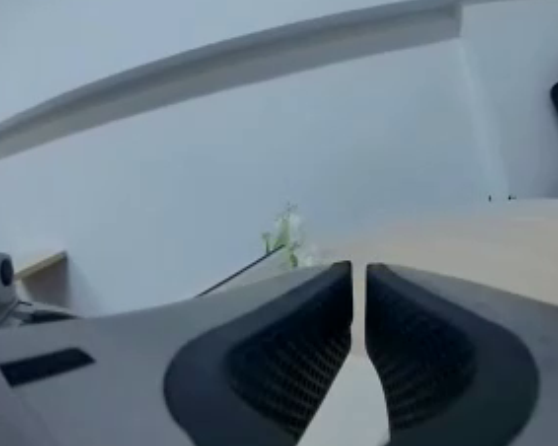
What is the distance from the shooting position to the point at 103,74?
118.9 cm

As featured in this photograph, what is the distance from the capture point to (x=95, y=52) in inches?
46.11

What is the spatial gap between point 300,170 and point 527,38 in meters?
1.197

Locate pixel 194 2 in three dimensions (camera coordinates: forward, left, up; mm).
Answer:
(1020, 405, 853)

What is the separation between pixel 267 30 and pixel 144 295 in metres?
1.415

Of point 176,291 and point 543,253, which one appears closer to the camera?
point 543,253

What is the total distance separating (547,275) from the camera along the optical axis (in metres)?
0.344

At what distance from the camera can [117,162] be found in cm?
144.4

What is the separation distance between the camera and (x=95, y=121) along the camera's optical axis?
55.57 inches

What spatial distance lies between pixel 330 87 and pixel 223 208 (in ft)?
2.336

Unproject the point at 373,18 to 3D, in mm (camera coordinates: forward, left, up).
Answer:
(1004, -372, 845)

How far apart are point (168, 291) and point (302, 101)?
1.135 metres

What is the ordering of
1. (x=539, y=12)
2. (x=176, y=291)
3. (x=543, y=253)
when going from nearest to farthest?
1. (x=543, y=253)
2. (x=539, y=12)
3. (x=176, y=291)

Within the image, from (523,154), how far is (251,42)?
4.262 ft

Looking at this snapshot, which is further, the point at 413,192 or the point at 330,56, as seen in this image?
the point at 413,192

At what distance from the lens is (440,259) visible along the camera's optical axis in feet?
1.718

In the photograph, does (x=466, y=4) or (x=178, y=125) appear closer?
(x=466, y=4)

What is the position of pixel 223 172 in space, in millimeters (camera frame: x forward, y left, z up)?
(1348, 247, 212)

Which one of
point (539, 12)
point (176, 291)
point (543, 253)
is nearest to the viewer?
point (543, 253)

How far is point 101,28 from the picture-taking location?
3.727ft

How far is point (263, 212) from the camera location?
136.6 cm

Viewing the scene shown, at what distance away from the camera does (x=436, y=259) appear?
0.532 metres

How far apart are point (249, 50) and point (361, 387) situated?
1.267 m
